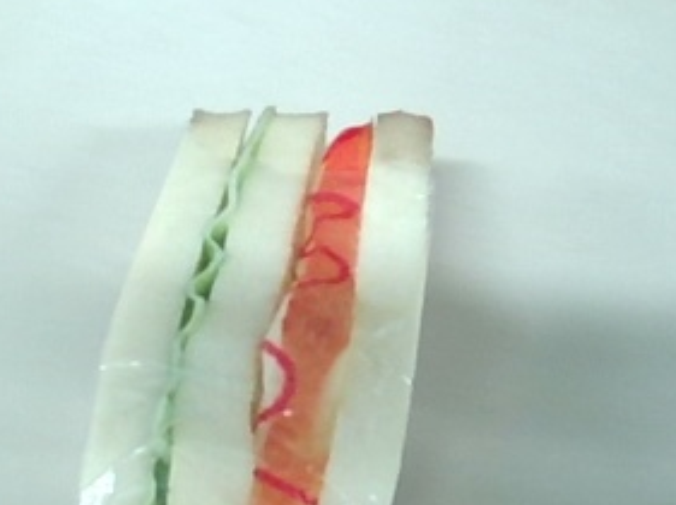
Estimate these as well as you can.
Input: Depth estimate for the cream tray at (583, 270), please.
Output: There isn't a cream tray in this view.
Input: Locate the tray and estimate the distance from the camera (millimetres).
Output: I'd need a view that shows the tray, and this one doesn't.
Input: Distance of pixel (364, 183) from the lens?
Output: ~166mm
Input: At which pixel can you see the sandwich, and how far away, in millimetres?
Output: (263, 434), 134mm
